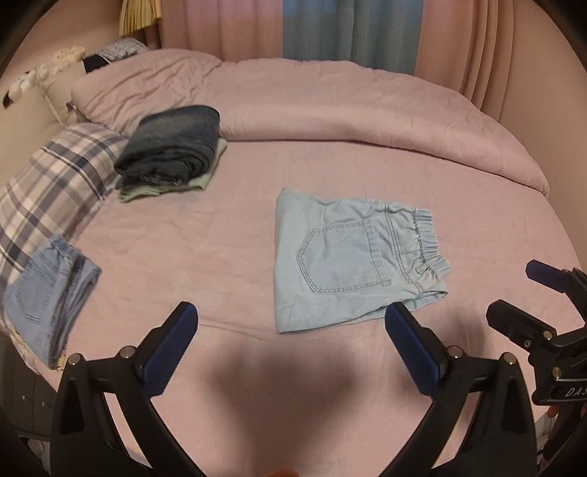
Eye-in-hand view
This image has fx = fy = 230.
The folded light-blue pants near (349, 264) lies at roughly 0.28 m from the camera.
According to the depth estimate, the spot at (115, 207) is 0.38 m from the camera.
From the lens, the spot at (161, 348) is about 0.07 m away.
